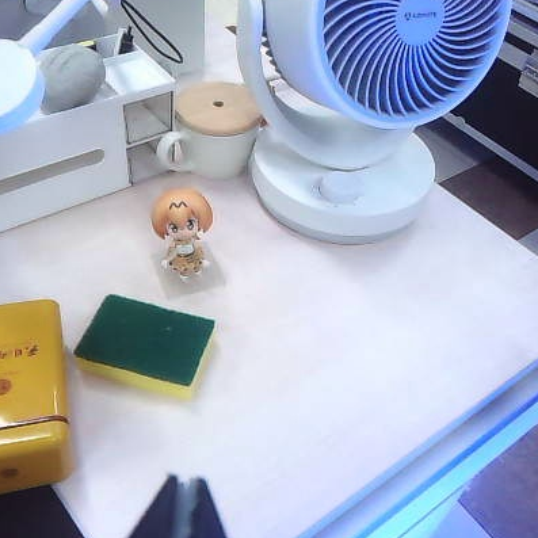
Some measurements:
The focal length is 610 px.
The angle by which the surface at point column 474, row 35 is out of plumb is 18°.
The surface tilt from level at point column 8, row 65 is 25°.
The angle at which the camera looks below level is 47°.
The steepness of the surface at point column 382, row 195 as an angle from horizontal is 1°.
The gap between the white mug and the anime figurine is 12.4 cm.
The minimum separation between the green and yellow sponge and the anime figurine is 4.8 cm.
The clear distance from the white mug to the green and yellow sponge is 19.2 cm.
